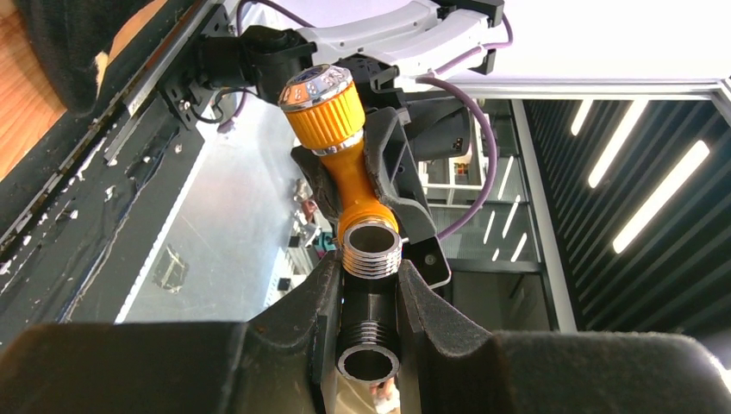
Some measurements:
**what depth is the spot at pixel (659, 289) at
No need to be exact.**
284 cm

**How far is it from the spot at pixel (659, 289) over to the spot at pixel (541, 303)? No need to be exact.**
154 cm

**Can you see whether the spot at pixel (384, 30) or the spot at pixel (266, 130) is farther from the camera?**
The spot at pixel (266, 130)

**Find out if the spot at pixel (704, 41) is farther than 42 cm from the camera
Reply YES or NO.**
YES

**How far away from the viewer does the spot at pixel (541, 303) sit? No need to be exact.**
428 cm

